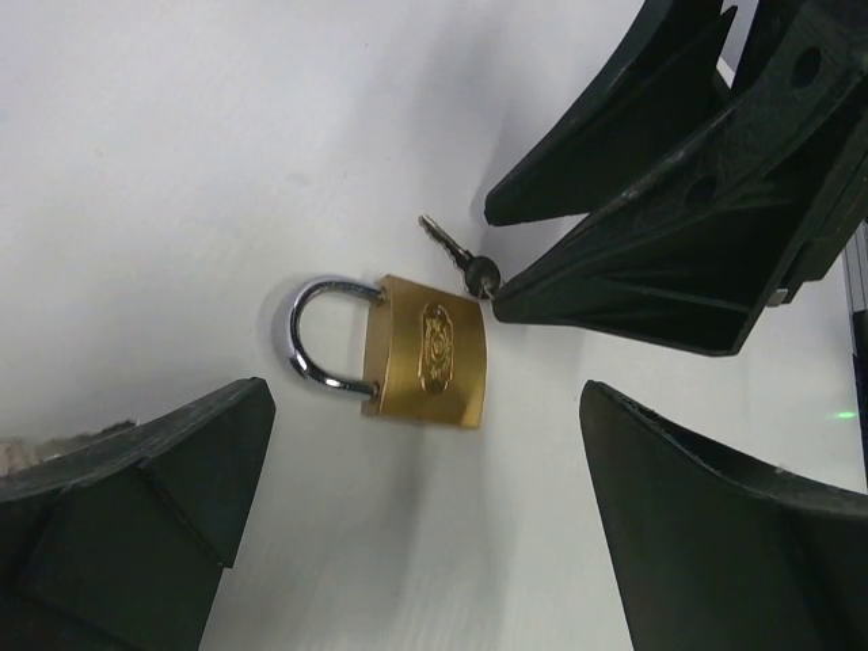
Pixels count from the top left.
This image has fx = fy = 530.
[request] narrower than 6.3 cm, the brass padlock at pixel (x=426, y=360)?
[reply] Yes
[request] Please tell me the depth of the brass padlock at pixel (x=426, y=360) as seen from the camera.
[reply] 17.1 cm
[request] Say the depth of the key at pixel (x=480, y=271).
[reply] 21.4 cm
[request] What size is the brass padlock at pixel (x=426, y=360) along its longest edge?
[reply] 6.7 cm
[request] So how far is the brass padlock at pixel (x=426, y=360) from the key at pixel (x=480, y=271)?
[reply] 5.8 cm
